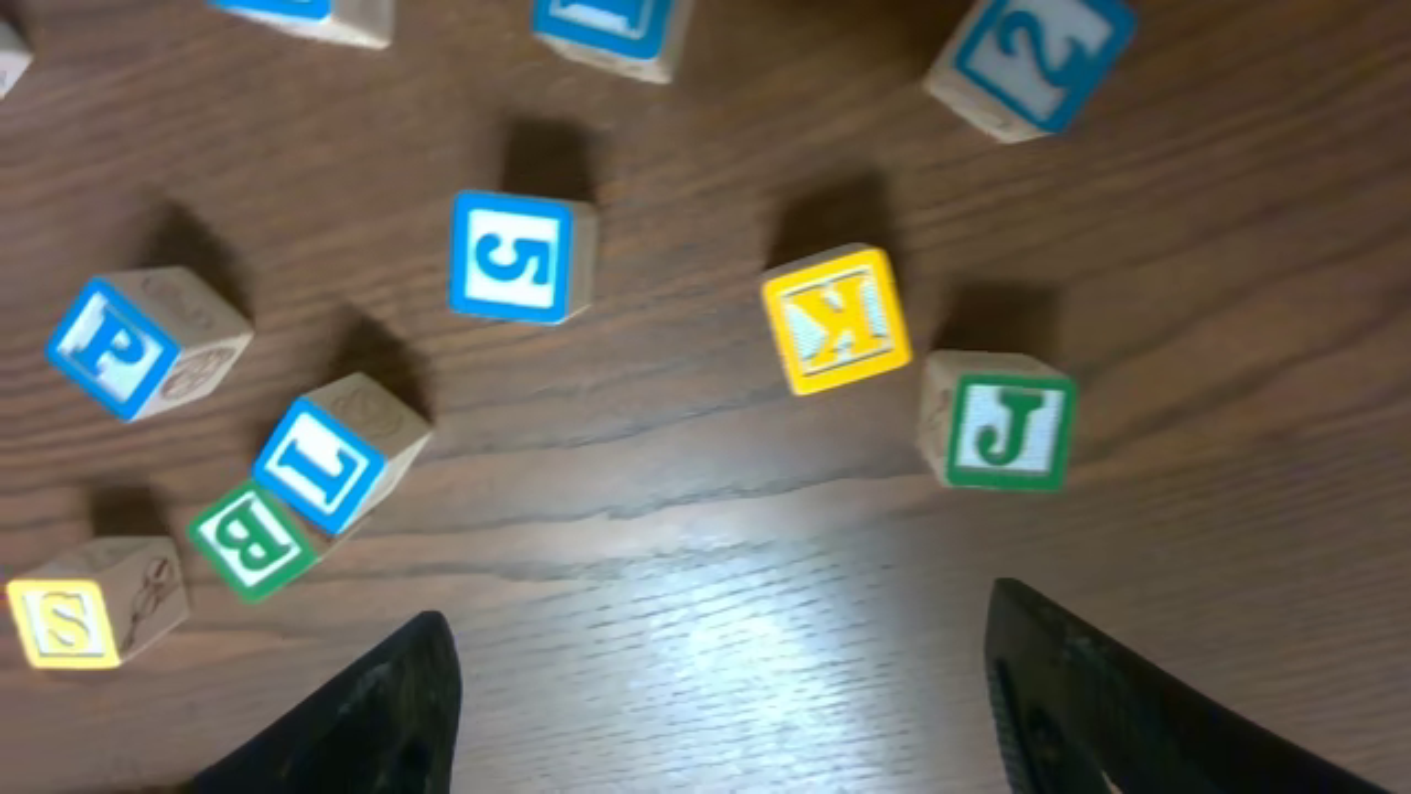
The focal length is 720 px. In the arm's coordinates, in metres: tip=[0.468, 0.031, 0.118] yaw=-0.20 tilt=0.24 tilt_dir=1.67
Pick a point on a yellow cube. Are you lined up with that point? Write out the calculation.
Yellow cube: pixel (830, 294)
Where the gripper would land: (729, 428)
Offset right in the picture ~ 0.025 m
Offset up in the picture ~ 0.043 m
Picture right, in the arm's axes = (cos(yaw), sin(yaw)) = (cos(-0.20), sin(-0.20)) = (0.980, -0.199)
Picture up, in the arm's axes = (-sin(yaw), cos(yaw)) = (0.199, 0.980)
Move = offset right * picture right + offset up * picture up = 0.025 * (0.980, -0.199) + 0.043 * (0.199, 0.980) = (0.033, 0.037) m
Target = tip + move = (0.468, 0.031) + (0.033, 0.037) = (0.501, 0.068) m
Distance to move = sqrt(0.033**2 + 0.037**2) = 0.050 m
Lined up (within 0.02 m)? 0.050 >= 0.02, so no
